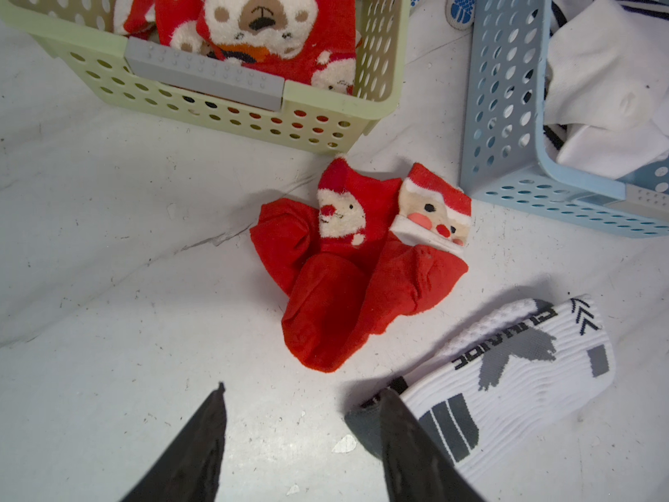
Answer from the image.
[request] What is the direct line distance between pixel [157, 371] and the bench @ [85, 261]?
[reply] 3.5 inches.
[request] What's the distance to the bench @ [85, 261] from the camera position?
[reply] 7.1 inches.
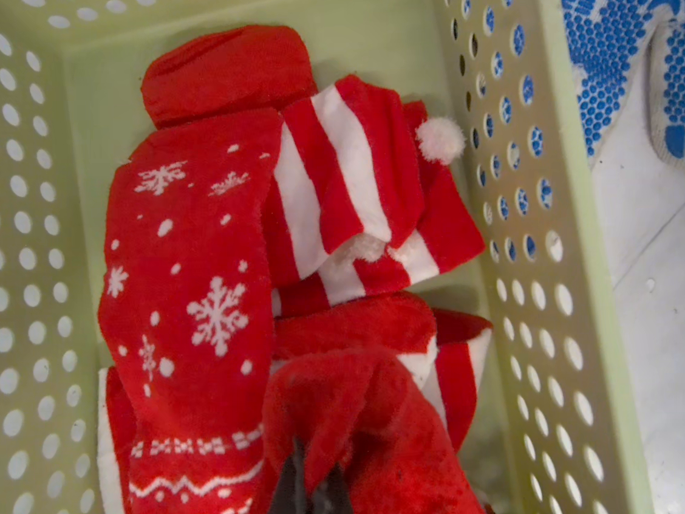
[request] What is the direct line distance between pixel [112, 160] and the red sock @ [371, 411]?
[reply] 7.1 inches.
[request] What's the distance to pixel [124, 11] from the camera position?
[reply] 7.3 inches.
